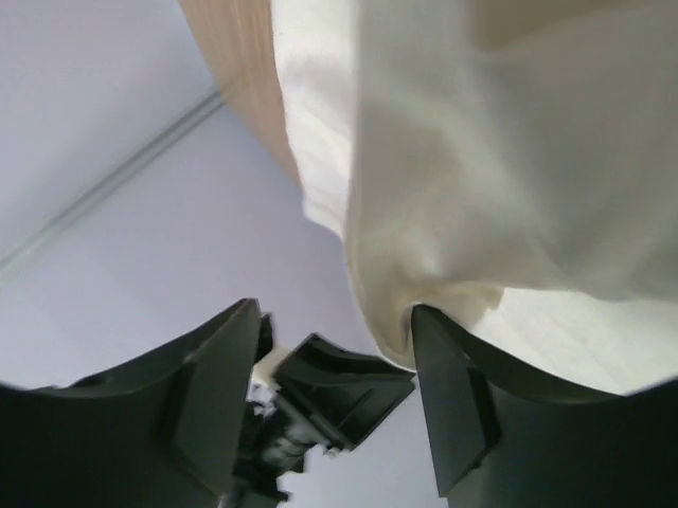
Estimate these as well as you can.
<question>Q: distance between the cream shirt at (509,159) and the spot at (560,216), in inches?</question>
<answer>0.8 in</answer>
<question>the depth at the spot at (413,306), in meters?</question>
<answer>0.138 m</answer>
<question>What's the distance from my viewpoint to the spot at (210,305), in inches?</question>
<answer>30.8 in</answer>
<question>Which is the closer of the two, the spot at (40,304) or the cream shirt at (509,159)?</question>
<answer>The cream shirt at (509,159)</answer>
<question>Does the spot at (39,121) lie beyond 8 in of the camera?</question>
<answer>Yes</answer>
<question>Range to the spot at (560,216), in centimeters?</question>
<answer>10.5 cm</answer>
